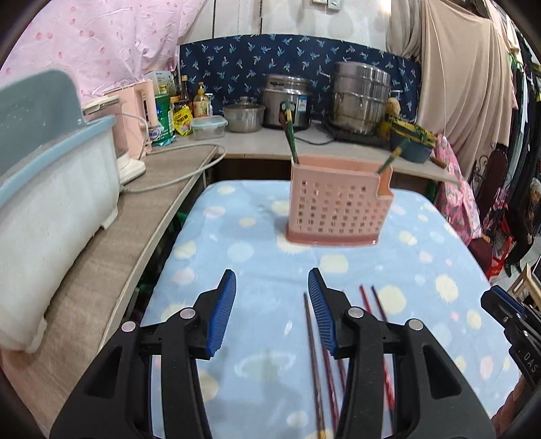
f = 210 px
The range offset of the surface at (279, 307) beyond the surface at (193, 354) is 208 mm.
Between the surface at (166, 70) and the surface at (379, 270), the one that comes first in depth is the surface at (379, 270).
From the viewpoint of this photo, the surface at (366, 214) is 333 mm away.
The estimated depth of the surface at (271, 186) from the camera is 546 mm.
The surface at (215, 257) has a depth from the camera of 339 mm.
